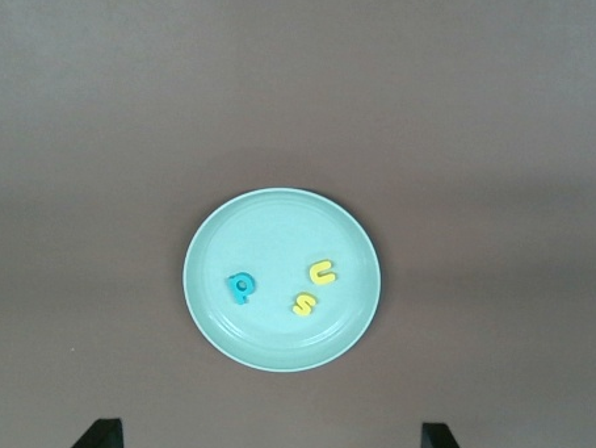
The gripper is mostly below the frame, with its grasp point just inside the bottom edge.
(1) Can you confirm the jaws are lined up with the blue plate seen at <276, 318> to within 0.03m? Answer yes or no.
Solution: no
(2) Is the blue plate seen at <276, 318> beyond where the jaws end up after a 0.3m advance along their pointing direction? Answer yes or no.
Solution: yes
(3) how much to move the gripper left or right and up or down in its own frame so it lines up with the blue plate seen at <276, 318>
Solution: left by 0.022m; down by 0.058m
